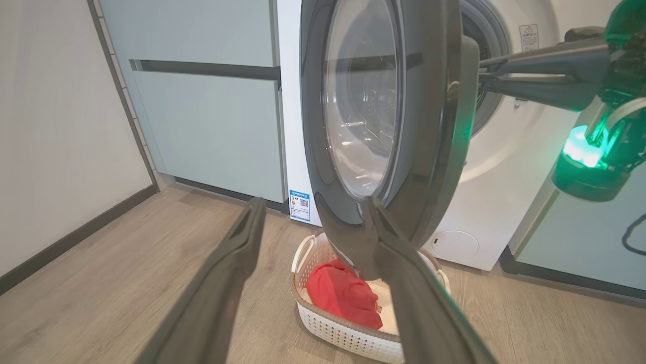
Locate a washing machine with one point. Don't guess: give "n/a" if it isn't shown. x=485, y=213
